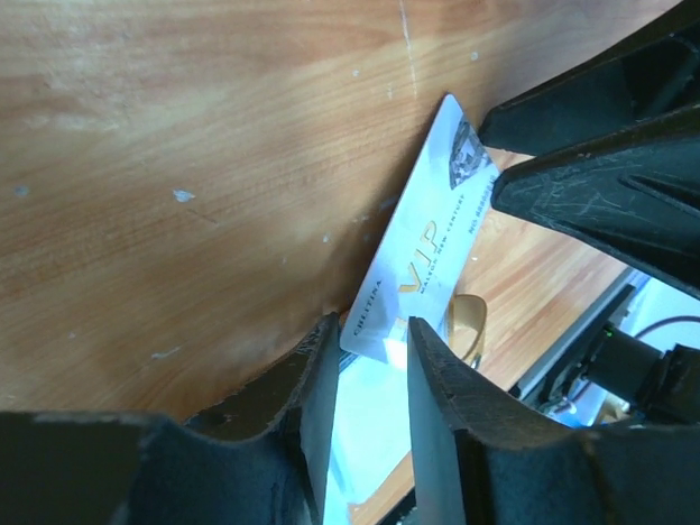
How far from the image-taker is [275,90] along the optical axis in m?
0.109

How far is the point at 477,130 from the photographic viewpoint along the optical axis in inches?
6.86

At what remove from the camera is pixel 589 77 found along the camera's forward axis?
15.3 cm

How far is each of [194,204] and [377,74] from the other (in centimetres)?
5.9

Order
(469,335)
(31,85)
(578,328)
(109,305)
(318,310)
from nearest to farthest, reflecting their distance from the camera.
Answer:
(31,85), (109,305), (318,310), (469,335), (578,328)

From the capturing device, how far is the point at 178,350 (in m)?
0.121

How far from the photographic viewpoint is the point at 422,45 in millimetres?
135

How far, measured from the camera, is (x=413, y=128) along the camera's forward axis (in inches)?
5.82

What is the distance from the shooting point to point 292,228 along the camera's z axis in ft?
0.428

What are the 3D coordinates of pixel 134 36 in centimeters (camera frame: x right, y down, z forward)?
(-3.7, -3.9, 8.5)

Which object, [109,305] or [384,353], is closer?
[109,305]

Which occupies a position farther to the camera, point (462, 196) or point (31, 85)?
point (462, 196)

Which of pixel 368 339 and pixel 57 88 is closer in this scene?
pixel 57 88

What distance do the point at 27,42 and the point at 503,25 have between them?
13.6 centimetres

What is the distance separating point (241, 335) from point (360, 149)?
61mm

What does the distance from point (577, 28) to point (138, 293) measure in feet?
0.634

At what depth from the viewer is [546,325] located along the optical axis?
361 millimetres

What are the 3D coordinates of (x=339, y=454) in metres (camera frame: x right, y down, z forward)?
(-0.004, 0.071, 0.177)

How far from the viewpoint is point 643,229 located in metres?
0.145

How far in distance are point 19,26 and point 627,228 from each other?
155 mm

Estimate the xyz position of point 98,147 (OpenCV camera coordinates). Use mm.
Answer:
(-45, -20, 89)

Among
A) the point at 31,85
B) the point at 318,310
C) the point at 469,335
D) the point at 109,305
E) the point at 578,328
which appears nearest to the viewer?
the point at 31,85

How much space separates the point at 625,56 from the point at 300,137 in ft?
0.355
